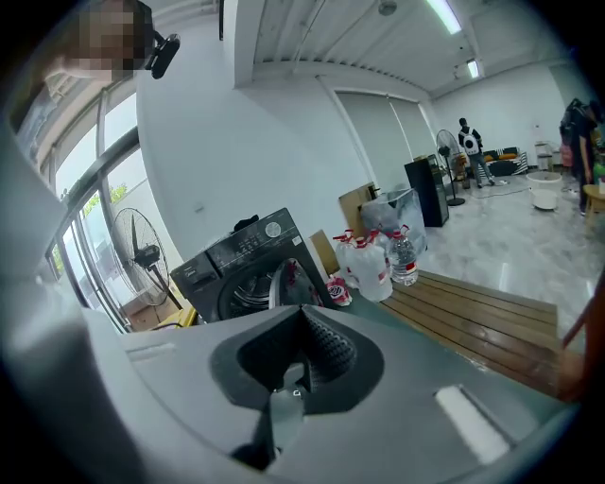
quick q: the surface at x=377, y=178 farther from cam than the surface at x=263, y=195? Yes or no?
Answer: yes
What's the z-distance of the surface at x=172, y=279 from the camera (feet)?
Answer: 1.6 ft
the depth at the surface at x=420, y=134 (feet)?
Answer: 8.1 ft
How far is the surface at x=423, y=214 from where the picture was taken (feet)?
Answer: 6.2 ft
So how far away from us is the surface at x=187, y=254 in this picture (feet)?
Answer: 3.7 ft
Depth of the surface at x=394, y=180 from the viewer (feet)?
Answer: 7.1 ft
